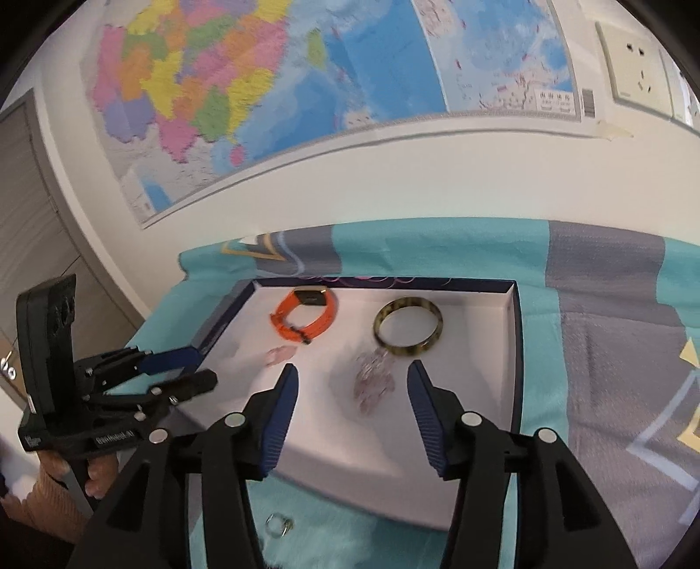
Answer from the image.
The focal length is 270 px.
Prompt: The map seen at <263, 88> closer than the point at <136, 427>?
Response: no

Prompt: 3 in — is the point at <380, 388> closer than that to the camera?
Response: no

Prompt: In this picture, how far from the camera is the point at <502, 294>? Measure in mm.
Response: ~202 mm

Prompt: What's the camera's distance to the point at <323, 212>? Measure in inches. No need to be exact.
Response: ~13 in

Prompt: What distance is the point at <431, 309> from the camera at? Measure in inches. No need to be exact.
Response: ~9 in

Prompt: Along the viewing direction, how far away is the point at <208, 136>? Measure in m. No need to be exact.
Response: ~0.30 m

